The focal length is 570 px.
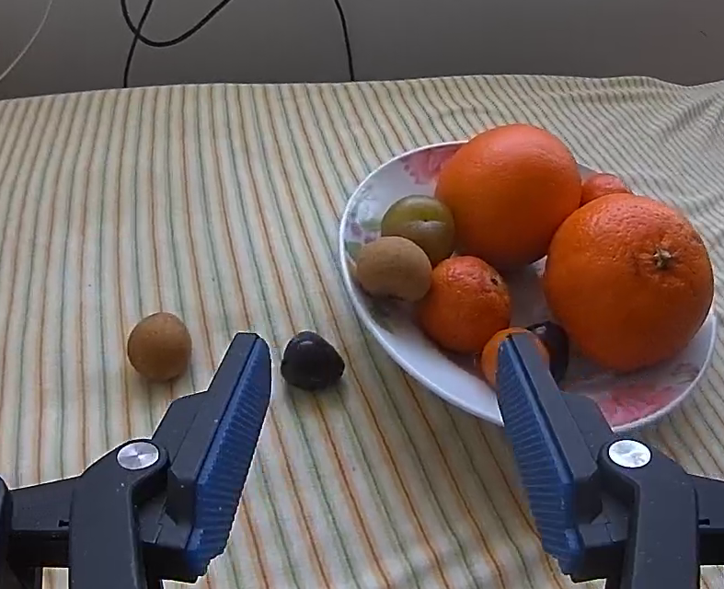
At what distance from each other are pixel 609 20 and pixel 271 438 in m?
0.608

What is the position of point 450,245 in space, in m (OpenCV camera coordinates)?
(0.037, -0.020, 0.233)

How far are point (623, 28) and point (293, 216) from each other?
1.741 feet

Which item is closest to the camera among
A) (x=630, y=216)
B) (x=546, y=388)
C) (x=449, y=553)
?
(x=546, y=388)

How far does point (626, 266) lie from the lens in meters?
0.195

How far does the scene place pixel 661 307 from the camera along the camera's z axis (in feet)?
0.628

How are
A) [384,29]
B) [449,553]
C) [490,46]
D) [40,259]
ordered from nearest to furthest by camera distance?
[449,553]
[40,259]
[384,29]
[490,46]

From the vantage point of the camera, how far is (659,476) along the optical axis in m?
0.071

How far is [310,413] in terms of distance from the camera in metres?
0.214

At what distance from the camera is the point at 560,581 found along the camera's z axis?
0.176 m

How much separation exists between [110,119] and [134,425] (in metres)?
0.215

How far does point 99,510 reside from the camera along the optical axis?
6.9cm

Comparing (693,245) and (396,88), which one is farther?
(396,88)

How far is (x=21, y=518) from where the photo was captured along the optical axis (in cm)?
7.0

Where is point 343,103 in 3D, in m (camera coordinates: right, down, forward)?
(-0.013, -0.128, 0.365)

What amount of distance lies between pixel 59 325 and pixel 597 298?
0.221 meters

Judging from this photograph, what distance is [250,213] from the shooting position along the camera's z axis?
28.5 cm

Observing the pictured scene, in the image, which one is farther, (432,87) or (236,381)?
(432,87)

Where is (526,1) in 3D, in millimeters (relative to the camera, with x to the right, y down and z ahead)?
(175, -305, 521)

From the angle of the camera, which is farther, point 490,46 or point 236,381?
point 490,46

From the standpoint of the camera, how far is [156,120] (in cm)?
32.8

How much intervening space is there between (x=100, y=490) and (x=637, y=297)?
18.5 centimetres

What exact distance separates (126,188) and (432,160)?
16.6 centimetres
